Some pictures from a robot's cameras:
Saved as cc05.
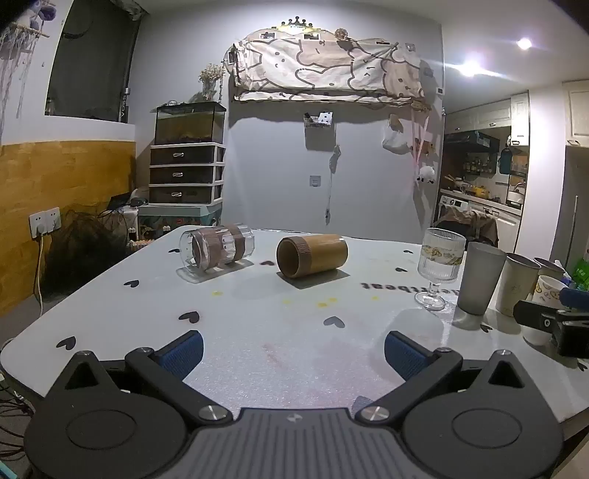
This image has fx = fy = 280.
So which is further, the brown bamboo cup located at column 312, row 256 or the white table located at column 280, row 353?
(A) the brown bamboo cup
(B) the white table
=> A
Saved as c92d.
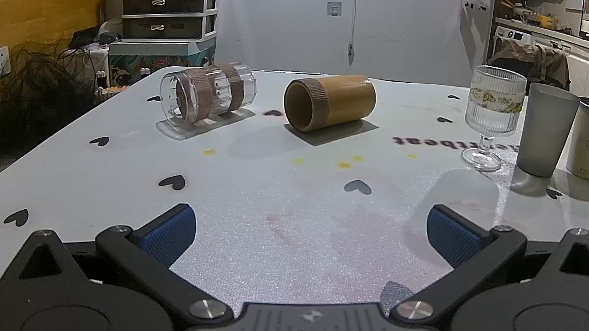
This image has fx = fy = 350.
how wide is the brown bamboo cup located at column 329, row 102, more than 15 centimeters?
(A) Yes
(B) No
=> B
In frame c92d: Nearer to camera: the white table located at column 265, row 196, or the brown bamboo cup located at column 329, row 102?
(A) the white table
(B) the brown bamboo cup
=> A
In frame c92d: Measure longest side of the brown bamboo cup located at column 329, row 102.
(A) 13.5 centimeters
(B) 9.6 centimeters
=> A
